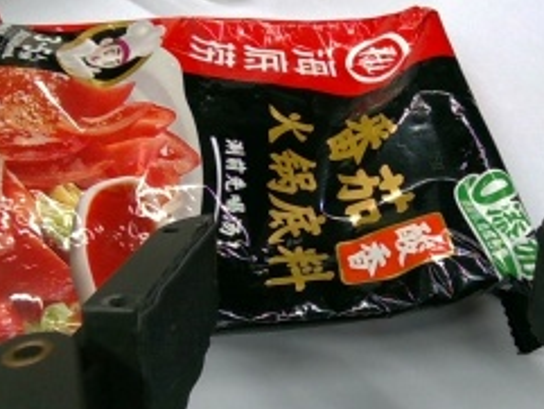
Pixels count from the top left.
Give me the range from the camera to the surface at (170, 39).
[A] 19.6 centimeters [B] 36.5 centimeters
A
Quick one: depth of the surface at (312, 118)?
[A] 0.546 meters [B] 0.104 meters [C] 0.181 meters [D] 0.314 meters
C
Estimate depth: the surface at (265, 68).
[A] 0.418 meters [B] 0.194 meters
B
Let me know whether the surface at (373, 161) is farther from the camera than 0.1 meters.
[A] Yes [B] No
A
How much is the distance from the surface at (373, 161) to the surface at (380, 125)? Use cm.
1.6 centimeters
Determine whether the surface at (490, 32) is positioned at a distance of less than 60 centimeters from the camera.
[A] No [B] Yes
B
